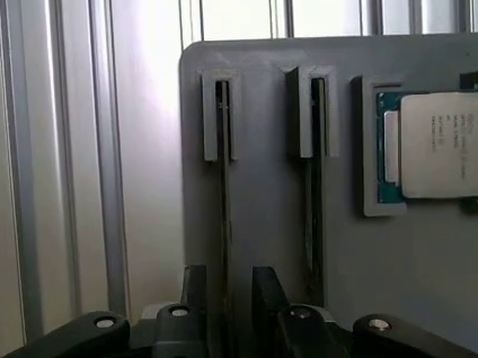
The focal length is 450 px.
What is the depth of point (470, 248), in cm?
19.1
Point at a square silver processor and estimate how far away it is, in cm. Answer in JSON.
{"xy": [446, 126], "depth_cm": 17.6}
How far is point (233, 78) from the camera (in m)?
0.169
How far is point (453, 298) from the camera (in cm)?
19.3
